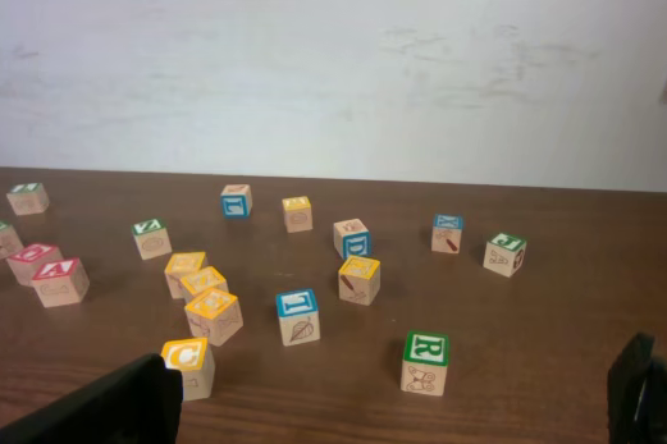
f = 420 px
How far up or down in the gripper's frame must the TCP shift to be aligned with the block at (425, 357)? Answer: 12.8 cm down.
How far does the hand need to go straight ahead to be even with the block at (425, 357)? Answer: About 15.0 cm.
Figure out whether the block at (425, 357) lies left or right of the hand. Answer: Right.
